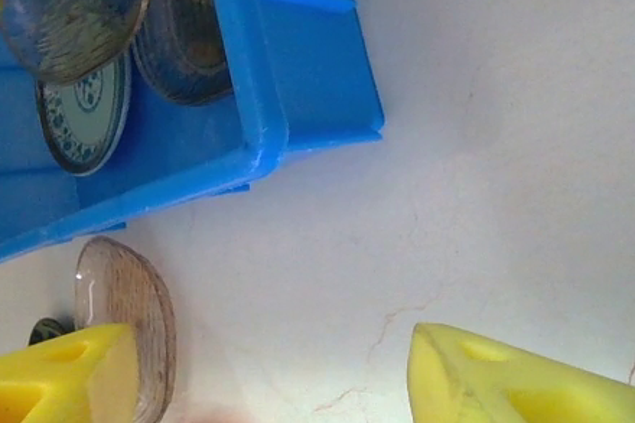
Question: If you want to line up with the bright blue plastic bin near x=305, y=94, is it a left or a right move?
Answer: right

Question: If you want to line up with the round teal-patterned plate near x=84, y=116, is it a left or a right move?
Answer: left

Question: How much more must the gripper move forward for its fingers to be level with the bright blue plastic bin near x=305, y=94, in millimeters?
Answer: 148 mm

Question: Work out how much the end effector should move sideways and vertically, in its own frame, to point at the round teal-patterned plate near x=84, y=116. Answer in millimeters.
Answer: left 153 mm, down 112 mm

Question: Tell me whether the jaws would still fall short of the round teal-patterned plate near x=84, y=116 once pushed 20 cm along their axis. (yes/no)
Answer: yes

